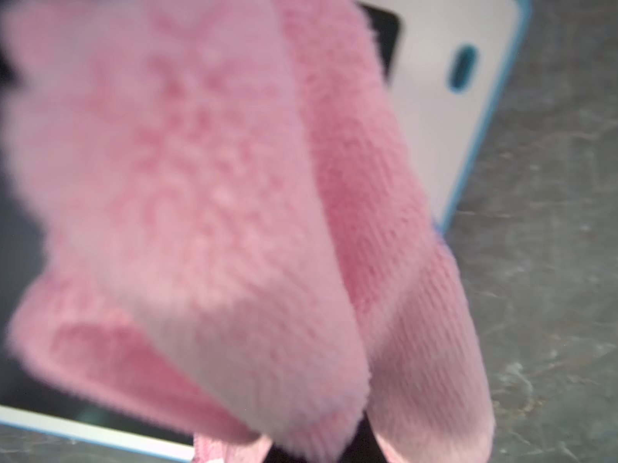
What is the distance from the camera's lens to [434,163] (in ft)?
0.253

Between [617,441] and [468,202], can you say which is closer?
[468,202]

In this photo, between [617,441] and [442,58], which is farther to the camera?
[617,441]

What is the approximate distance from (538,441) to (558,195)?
0.351 ft

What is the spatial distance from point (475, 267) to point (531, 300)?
0.085ft

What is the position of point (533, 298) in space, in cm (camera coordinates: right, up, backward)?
(8.1, -2.2, -9.1)

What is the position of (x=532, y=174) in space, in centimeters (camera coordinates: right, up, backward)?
(6.9, 1.6, -7.7)

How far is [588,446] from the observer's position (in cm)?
11.3

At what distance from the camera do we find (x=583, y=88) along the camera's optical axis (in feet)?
0.227

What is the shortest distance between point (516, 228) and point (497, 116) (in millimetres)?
35

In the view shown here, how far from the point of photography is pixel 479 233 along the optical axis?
0.276 feet

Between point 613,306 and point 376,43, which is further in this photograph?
point 613,306

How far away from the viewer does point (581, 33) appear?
65 millimetres

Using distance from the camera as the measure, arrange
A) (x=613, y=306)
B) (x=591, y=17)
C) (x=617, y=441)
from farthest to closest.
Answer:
(x=617, y=441) → (x=613, y=306) → (x=591, y=17)

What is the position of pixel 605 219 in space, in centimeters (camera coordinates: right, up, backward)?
(9.6, 0.4, -8.0)

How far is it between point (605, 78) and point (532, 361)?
0.093m

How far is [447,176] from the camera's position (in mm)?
78

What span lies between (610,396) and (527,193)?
9.6cm

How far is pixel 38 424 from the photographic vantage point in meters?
0.123

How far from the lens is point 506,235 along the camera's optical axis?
0.275 feet

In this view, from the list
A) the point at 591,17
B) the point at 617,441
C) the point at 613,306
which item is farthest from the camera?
the point at 617,441

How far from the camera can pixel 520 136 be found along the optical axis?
7.4 centimetres
